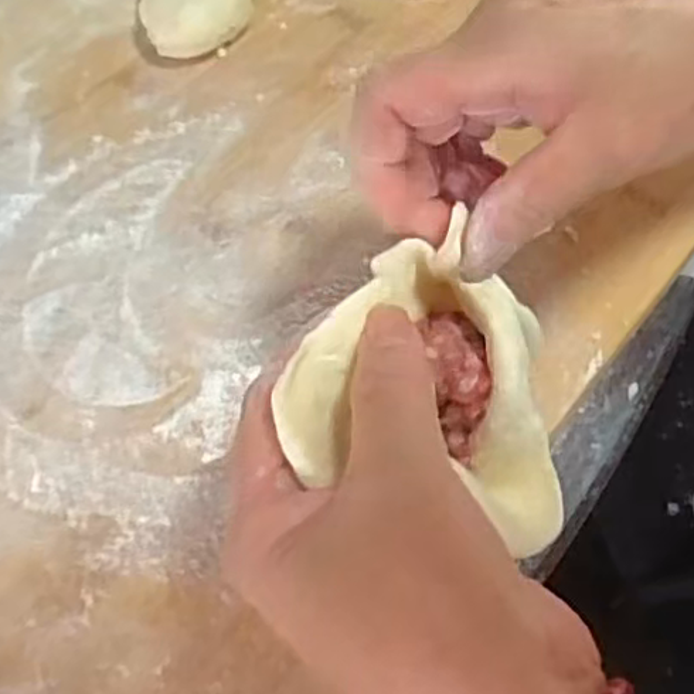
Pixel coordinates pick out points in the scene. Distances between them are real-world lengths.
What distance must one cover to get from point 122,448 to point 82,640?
0.055 meters

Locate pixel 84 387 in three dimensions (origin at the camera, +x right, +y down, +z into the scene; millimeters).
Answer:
(-84, 10, 318)

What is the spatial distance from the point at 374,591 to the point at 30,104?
27.5 centimetres

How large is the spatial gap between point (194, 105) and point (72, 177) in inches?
2.16

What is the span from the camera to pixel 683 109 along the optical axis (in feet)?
0.697

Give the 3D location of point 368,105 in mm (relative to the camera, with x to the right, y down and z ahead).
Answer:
(6, -64, 225)

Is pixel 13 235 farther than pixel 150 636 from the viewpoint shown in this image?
Yes

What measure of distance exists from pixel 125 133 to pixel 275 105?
0.060 meters

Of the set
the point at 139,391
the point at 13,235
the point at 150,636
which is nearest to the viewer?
the point at 150,636

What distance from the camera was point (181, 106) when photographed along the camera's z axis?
36.7cm

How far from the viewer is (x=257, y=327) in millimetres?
320

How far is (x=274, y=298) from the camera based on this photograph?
12.79 inches

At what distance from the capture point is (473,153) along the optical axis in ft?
0.876

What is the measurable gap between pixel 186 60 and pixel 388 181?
0.176 m

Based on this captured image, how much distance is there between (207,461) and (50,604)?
0.056 m

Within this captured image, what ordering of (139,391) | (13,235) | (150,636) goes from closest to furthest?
(150,636)
(139,391)
(13,235)

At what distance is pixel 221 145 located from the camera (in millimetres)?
357

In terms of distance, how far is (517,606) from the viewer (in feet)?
0.617

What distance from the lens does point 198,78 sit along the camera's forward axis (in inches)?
14.73

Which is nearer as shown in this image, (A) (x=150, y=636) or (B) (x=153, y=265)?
(A) (x=150, y=636)

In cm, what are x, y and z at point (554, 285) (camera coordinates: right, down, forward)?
(7.7, -2.3, 31.3)

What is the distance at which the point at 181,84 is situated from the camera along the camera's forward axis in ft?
1.224
